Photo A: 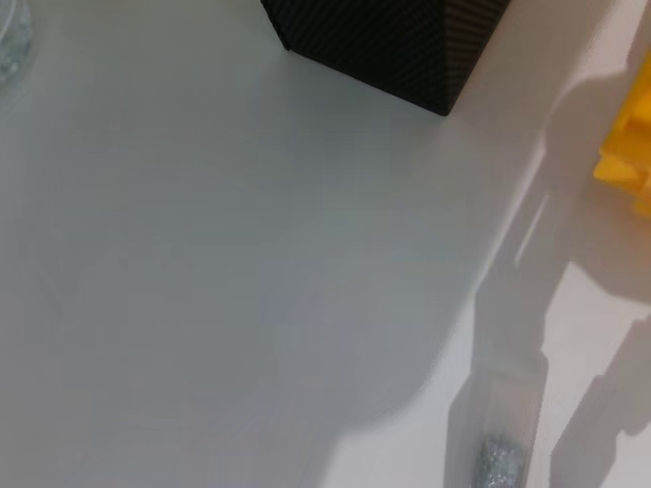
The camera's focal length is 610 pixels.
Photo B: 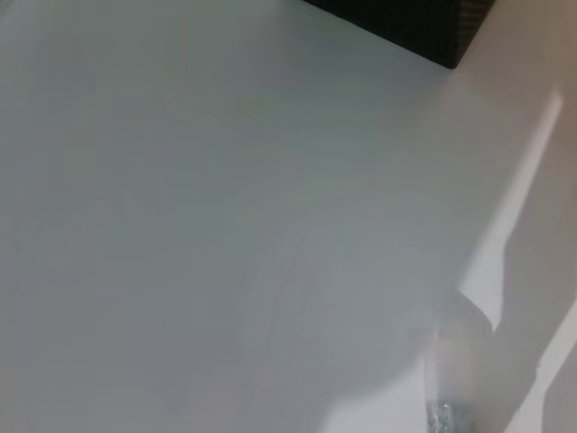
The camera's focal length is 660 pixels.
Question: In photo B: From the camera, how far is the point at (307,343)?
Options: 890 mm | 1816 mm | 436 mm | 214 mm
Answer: 214 mm

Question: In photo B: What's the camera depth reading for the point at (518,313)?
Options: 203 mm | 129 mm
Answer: 203 mm

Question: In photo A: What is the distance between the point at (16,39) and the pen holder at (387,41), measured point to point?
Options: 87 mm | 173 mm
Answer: 173 mm

